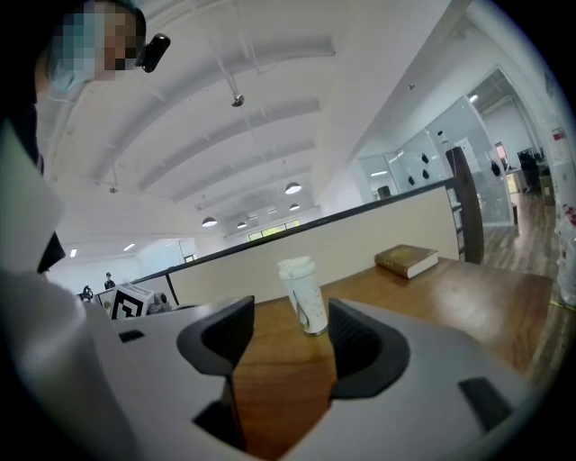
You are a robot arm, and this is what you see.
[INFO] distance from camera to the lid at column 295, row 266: 27.9 centimeters.
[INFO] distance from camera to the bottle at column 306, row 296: 27.1 centimeters.
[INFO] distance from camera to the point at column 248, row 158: 374.0 centimeters.
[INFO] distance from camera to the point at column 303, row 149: 397.0 centimeters.
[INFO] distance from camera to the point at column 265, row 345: 29.0 centimeters.
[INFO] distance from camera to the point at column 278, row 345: 28.0 centimeters.
